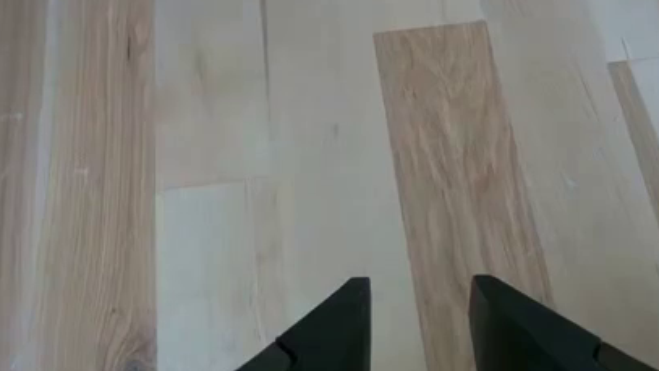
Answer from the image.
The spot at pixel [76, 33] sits 22.5 cm from the camera.
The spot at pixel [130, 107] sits 21.1 cm from the camera.
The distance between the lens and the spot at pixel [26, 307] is 18.6 cm.
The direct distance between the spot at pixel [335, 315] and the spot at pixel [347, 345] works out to 1.1 cm.
